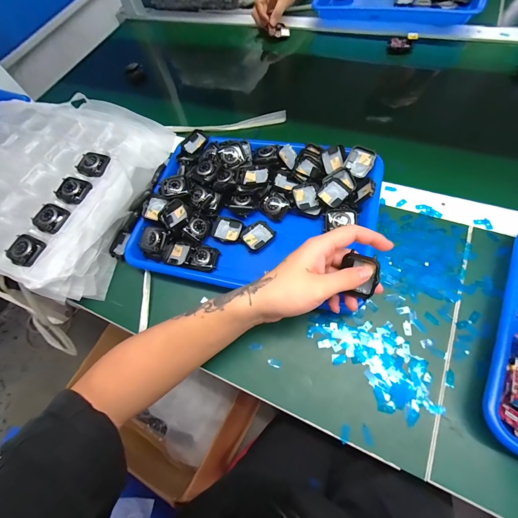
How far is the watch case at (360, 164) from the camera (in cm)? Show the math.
Opposite edges: (366, 148), (353, 176)
Real size ≈ 4.5 cm
Size in pixels = √((366 - 353)² + (176 - 148)²) = 31 px
Focal length ≈ 270 px
Distance from the camera = focal length · real size / size in pixels = 270 · 4.5 / 31 = 39.2 cm
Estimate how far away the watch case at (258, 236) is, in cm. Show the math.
Opposite edges: (246, 246), (267, 225)
Real size ≈ 4.3 cm
Size in pixels = √((267 - 246)² + (246 - 225)²) = 30 px
Distance from the camera = focal length · real size / size in pixels = 270 · 4.3 / 30 = 38.7 cm
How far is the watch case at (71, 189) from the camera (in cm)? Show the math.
Opposite edges: (81, 179), (65, 203)
Real size ≈ 4.2 cm
Size in pixels = √((81 - 65)² + (203 - 179)²) = 29 px
Distance from the camera = focal length · real size / size in pixels = 270 · 4.2 / 29 = 39.1 cm
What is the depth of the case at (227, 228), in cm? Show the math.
Opposite edges: (211, 229), (242, 229)
Real size ≈ 4.6 cm
Size in pixels = 242 - 211 = 31 px
Distance from the camera = focal length · real size / size in pixels = 270 · 4.6 / 31 = 40.1 cm
